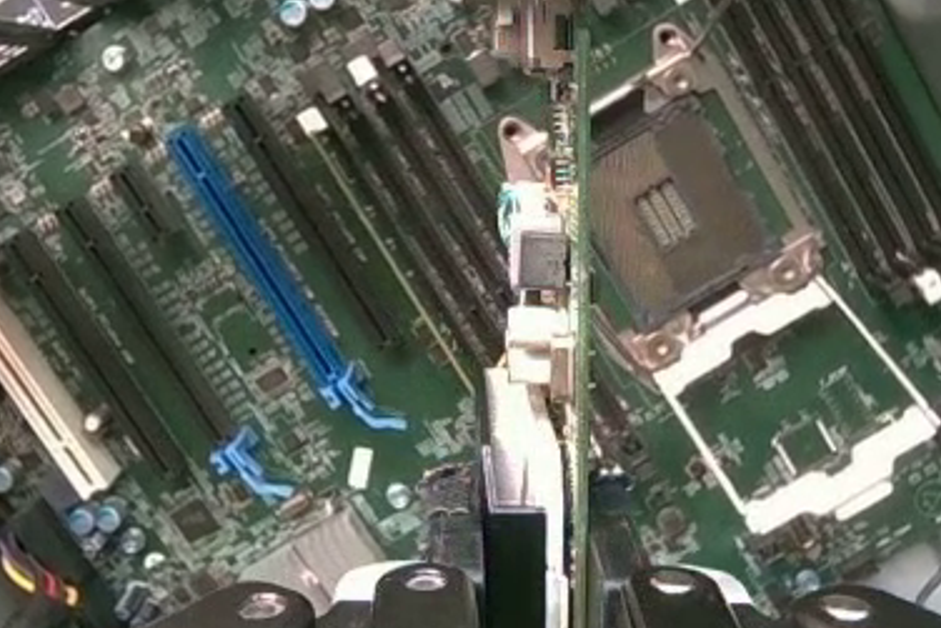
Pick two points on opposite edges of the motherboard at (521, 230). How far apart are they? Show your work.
Physical size ~ 30.6 cm
Edges: (67, 526), (877, 0)
Size in pixels = sqrt((877 - 67)**2 + (526 - 0)**2) = 966 px
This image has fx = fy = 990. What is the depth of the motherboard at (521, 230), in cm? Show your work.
Depth = focal length * physical size / size in pixels = 990 * 30.6 / 966 = 31.4 cm
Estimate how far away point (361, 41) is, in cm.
30.0
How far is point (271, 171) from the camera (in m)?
0.301
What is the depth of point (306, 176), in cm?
30.5
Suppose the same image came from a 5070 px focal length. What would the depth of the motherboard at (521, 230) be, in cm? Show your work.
Depth = focal length * physical size / size in pixels = 5070 * 30.6 / 966 = 160.6 cm
